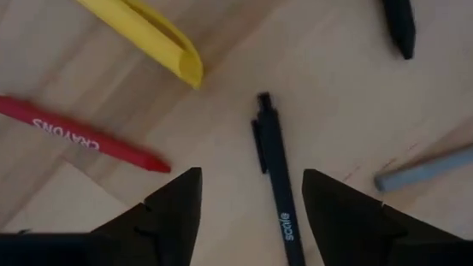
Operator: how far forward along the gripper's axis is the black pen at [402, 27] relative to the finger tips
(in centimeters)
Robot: About 4cm
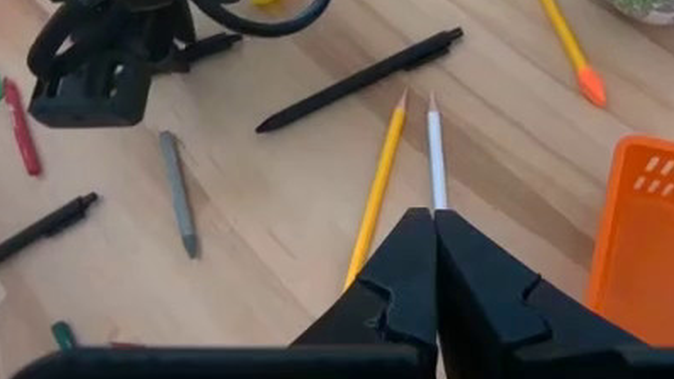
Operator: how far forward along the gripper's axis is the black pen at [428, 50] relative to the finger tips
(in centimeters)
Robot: About 25cm
